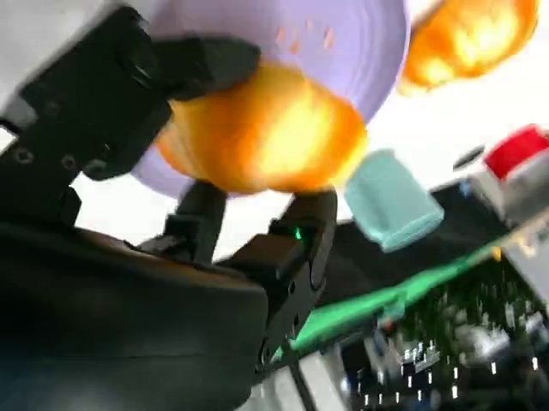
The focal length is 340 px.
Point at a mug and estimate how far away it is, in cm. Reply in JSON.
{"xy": [395, 213], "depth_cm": 35.0}
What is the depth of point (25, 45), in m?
0.150
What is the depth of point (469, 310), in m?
3.581
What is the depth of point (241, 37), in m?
0.187
